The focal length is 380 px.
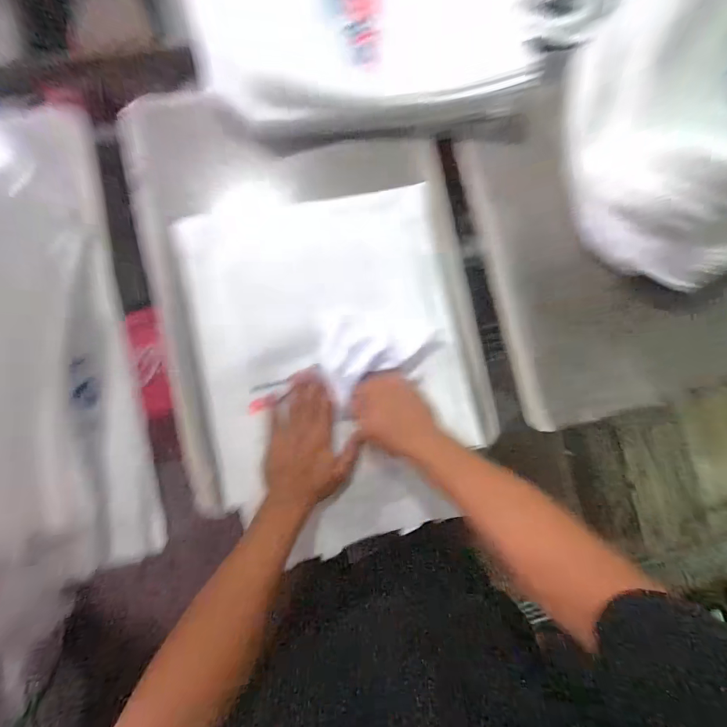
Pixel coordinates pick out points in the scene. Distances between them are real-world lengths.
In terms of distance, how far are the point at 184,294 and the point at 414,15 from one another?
1.596ft

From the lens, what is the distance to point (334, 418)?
0.474 meters

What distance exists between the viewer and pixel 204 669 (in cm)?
30.1

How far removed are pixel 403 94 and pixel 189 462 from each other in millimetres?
567

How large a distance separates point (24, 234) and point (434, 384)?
480 millimetres

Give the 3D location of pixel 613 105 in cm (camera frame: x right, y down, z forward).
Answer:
(30.8, -31.7, 46.4)

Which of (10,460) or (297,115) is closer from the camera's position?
(10,460)

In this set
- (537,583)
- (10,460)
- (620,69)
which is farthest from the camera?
(620,69)

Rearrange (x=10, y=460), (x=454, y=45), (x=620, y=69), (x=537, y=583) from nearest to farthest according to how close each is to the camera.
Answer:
1. (x=537, y=583)
2. (x=10, y=460)
3. (x=620, y=69)
4. (x=454, y=45)

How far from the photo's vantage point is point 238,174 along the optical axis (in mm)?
499

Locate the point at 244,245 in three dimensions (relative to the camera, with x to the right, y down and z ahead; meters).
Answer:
(-0.154, -0.152, 0.486)

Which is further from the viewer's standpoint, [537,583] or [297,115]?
[297,115]

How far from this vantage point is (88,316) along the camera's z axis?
0.447 meters

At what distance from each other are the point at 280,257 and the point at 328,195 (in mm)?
124

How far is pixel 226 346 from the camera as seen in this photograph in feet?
1.584

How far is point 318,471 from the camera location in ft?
1.477

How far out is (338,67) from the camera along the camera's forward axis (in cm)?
51.1

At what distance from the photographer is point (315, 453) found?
452 millimetres

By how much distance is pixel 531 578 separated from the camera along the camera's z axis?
0.990 feet

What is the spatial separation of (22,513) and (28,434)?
0.237ft

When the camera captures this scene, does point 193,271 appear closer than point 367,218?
Yes

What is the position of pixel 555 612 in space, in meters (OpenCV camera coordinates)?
(0.144, 0.187, 0.283)

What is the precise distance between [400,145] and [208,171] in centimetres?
26.5
